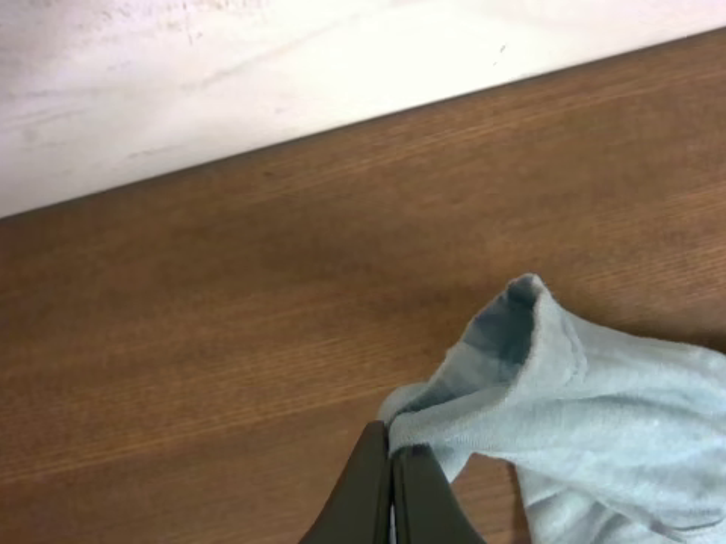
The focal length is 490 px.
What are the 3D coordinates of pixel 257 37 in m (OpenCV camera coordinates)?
(-0.042, -0.095, 0.200)

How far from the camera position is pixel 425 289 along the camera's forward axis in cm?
26.1

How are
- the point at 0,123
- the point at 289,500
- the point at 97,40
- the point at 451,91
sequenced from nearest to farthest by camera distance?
the point at 97,40
the point at 0,123
the point at 289,500
the point at 451,91

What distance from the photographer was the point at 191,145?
0.880 ft

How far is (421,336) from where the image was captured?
0.257 m

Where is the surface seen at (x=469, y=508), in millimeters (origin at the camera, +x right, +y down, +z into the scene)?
(53, 118, 240)

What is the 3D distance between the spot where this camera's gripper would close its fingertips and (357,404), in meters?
0.163

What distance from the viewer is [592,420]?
225mm

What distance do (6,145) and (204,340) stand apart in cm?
12.7

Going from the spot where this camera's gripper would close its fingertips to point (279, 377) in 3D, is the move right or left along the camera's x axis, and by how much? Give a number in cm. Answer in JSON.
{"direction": "left", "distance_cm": 5.0}

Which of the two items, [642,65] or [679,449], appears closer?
[679,449]

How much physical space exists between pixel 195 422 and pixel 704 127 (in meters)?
0.319

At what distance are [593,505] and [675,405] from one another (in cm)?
6.4

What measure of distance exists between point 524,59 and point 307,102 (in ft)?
0.383

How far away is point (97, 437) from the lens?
0.268 m

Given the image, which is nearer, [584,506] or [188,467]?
[584,506]

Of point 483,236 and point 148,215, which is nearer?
point 483,236

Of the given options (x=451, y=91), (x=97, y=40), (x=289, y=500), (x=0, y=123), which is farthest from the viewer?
(x=451, y=91)

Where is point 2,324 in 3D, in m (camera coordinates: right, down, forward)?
(-0.199, 0.029, 0.285)

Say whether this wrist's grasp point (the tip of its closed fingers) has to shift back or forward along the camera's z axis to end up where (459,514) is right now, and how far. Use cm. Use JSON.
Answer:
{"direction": "back", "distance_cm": 3.5}

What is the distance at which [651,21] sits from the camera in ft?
0.816

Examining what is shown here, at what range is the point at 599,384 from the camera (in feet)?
0.748

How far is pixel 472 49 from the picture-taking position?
23.7 centimetres

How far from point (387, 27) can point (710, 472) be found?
0.259 m

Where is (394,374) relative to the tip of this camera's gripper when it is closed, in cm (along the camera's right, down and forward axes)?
(1.0, 1.9, 16.0)

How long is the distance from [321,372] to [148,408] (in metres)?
0.094

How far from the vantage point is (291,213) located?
27.6 centimetres
